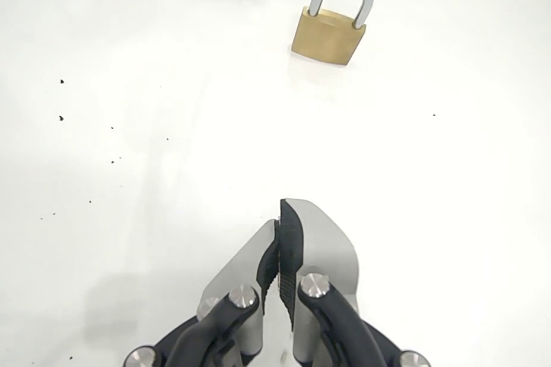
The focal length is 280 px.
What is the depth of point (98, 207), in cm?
17.0
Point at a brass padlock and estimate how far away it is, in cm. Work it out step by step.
Pixel: (325, 35)
Endpoints: (309, 6), (365, 25)
Size in pixels = √((365 − 309)² + (25 − 6)²) = 59 px
Real size ≈ 4.0 cm
Depth = focal length × real size ÷ size in pixels = 280 × 4.0 ÷ 59 = 19.0 cm
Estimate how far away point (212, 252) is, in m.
0.171
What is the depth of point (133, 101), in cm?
18.9
